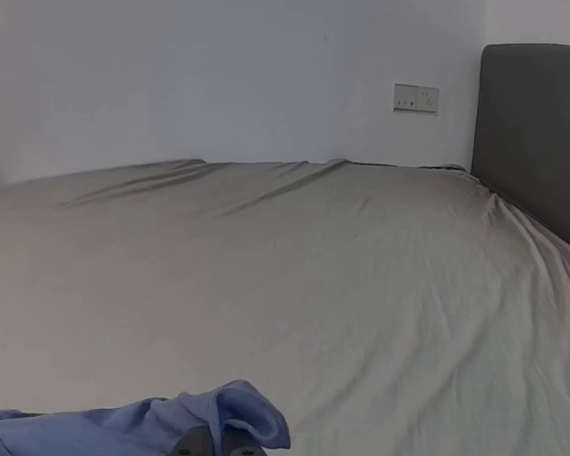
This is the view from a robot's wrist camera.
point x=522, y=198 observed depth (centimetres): 93.2
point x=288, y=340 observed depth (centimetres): 43.3
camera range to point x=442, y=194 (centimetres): 100.5
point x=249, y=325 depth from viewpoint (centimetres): 45.9
